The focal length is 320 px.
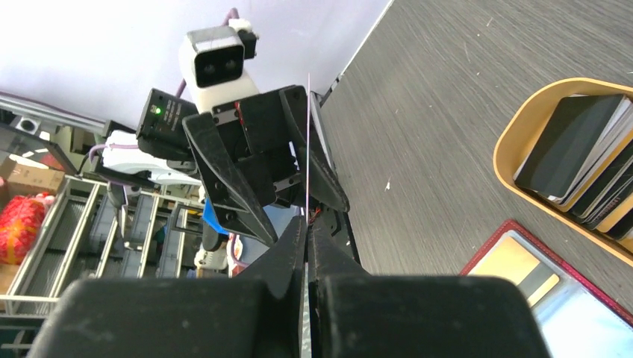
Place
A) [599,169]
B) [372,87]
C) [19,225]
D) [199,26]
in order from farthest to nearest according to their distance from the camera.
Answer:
[19,225]
[199,26]
[372,87]
[599,169]

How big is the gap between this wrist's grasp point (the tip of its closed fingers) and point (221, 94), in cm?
18.0

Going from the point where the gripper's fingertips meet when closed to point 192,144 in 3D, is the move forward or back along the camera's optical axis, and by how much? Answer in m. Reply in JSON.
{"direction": "forward", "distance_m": 0.104}

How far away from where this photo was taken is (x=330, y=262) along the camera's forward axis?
88 millimetres

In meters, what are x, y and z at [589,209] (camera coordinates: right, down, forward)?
(0.209, 0.020, 0.242)

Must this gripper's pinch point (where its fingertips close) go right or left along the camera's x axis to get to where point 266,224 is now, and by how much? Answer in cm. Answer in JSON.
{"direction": "left", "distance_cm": 3.1}

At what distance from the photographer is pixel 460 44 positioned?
1.405ft

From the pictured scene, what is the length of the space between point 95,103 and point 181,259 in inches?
138.16

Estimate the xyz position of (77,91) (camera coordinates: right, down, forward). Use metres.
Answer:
(-0.536, -0.209, 0.727)

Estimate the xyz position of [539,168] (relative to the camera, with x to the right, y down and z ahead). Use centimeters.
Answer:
(19.4, -1.2, 27.3)

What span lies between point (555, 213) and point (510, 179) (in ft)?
0.190

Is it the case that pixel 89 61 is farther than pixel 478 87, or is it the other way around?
pixel 89 61

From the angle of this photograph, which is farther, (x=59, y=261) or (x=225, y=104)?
(x=59, y=261)

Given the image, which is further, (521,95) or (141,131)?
(521,95)

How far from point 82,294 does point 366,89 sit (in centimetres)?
61.4

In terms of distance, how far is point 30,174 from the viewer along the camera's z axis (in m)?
3.615

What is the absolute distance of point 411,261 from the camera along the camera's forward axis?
41.0cm

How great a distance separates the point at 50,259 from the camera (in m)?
3.298

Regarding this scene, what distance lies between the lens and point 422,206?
0.418 metres

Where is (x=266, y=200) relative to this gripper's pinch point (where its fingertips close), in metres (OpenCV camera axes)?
(-0.040, -0.002, 0.156)

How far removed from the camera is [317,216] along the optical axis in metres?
0.615

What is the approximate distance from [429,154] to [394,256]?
0.145 meters

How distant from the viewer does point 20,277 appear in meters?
3.026

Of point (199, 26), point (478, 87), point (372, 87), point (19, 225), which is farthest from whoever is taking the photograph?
point (19, 225)

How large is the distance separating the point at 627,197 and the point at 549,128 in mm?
80

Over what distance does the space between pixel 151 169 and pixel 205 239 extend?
66.03 inches

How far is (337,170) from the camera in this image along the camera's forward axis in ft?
2.042
